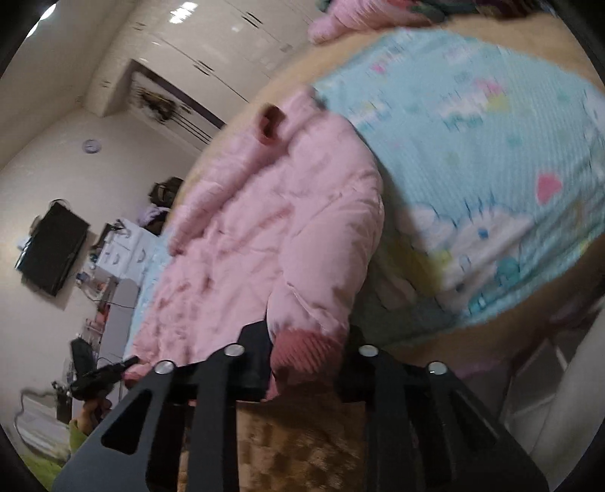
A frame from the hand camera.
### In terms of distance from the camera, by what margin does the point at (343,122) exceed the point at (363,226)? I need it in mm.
146 mm

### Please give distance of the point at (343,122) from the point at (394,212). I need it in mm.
164 mm

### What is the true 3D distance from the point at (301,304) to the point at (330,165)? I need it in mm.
162 mm

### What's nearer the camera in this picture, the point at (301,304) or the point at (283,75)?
the point at (301,304)

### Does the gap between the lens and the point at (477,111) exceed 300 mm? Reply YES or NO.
NO

